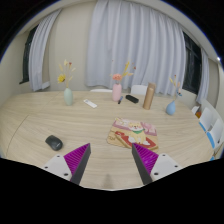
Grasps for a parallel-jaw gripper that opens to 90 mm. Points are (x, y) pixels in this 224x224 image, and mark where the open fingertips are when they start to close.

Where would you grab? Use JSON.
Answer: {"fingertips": [[48, 148], [59, 137]]}

